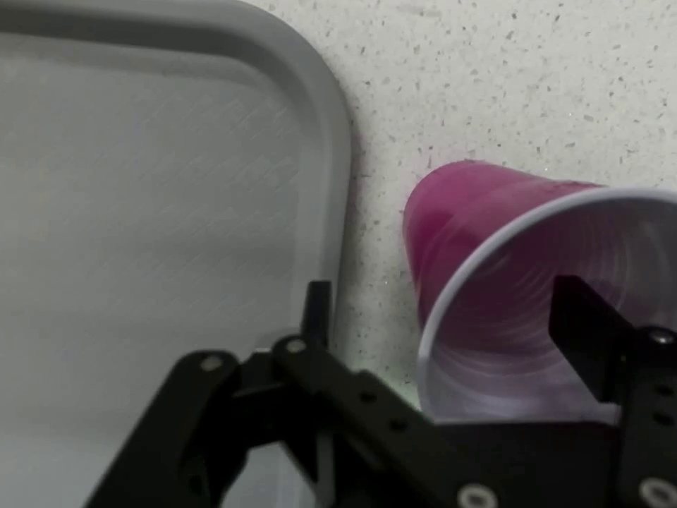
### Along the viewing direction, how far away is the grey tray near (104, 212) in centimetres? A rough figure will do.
22

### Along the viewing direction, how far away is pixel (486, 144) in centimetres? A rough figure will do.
23

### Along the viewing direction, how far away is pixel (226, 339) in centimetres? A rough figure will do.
25

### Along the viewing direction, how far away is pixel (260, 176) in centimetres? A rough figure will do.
22

